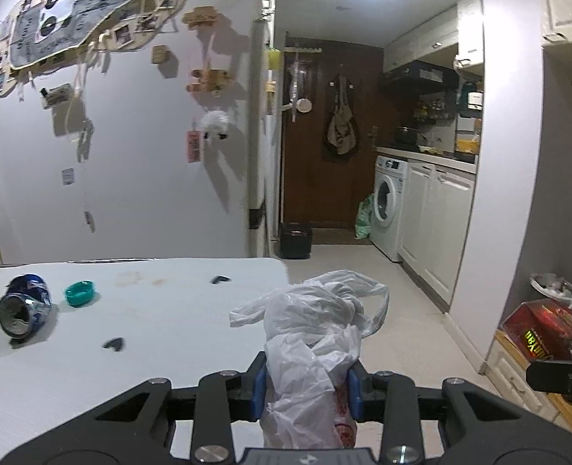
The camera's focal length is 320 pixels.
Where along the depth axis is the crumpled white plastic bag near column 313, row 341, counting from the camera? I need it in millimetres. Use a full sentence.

The crumpled white plastic bag near column 313, row 341 lies at roughly 123 mm from the camera.

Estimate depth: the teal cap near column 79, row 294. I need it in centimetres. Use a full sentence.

Relative to the camera, the teal cap near column 79, row 294 sits at a depth of 38.8 cm.

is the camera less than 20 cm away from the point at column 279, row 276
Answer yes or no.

no

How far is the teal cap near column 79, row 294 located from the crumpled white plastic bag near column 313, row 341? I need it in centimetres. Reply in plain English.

Straight-line distance, the teal cap near column 79, row 294 to the crumpled white plastic bag near column 313, row 341: 40.6 cm.

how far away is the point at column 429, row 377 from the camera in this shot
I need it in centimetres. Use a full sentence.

From the lens, the point at column 429, row 377 is about 123.0 cm away.

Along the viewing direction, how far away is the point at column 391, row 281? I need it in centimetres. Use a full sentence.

From where the picture was taken, the point at column 391, row 281 is about 219.8 cm away.

